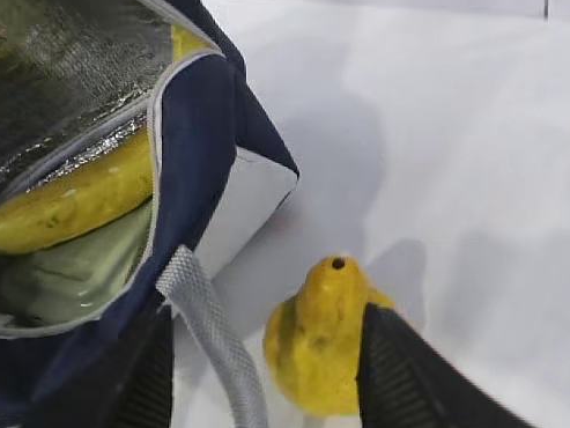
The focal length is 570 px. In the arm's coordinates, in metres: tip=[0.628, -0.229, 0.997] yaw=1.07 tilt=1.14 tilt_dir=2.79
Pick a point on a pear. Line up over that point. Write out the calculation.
Pear: at (321, 339)
Going straight down, the gripper lands: below the image
Error right in the image ~ -0.013 m
Error up in the image ~ 0.072 m
Image right, in the arm's axes = (cos(yaw), sin(yaw)) = (cos(1.07), sin(1.07)) = (0.480, 0.877)
Image up, in the arm's axes = (-sin(yaw), cos(yaw)) = (-0.877, 0.480)
Move = error right * image right + error up * image up = -0.013 * (0.480, 0.877) + 0.072 * (-0.877, 0.480) = (-0.069, 0.023) m
Goal = tip + move = (0.628, -0.229) + (-0.069, 0.023) = (0.559, -0.206) m
Distance to move = sqrt((-0.069)**2 + 0.023**2) = 0.073 m
Lined up already (within 0.02 m)? 0.073 >= 0.02, so no
